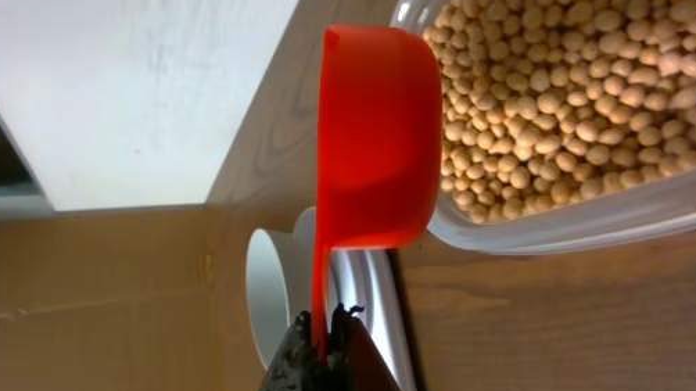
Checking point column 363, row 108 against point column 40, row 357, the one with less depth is point column 363, row 108.
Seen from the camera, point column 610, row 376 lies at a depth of 8.0 inches.
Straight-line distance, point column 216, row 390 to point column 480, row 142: 41.3 inches.
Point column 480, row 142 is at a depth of 7.2 inches.
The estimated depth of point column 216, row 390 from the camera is 41.0 inches.
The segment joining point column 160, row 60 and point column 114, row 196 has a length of 22.1 inches.
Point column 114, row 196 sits 38.9 inches from the camera.
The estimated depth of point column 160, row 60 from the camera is 21.5 inches.
